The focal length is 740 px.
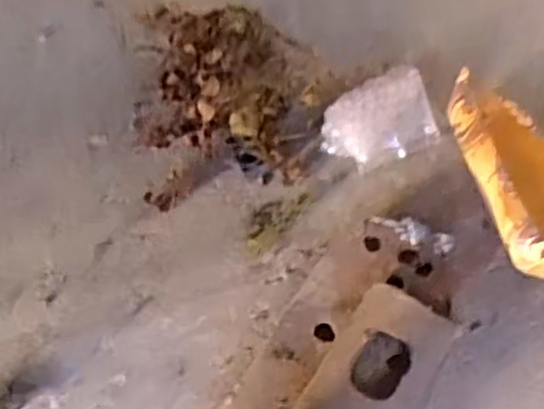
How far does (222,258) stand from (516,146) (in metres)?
0.260

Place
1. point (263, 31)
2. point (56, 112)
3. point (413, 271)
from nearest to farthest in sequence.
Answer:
point (413, 271), point (263, 31), point (56, 112)

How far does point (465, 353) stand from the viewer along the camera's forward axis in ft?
1.691

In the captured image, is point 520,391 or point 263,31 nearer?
point 520,391

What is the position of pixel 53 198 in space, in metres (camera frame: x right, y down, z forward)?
(-0.179, -0.003, 0.661)

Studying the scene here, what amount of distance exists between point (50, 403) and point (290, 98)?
313 mm

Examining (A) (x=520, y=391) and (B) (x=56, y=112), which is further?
(B) (x=56, y=112)

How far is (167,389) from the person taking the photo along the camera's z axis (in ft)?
1.819

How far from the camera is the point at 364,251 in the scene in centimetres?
56.8

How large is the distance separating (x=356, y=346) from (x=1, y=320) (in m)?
0.288

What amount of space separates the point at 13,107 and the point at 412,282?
1.339 feet

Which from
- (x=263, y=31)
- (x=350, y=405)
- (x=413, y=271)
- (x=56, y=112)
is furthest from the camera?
(x=56, y=112)

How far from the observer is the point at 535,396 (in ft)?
1.601

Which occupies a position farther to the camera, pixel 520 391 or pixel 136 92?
pixel 136 92

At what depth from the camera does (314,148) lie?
2.141ft

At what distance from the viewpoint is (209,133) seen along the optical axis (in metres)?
0.648

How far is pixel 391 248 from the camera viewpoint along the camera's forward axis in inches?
22.29

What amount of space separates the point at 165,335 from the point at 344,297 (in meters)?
0.141

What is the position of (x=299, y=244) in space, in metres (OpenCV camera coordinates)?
(0.024, 0.033, 0.594)

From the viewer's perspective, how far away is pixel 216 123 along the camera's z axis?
2.171 feet

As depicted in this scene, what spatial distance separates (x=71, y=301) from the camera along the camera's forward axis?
2.003 ft

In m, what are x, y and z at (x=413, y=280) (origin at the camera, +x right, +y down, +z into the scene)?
(0.107, 0.057, 0.544)
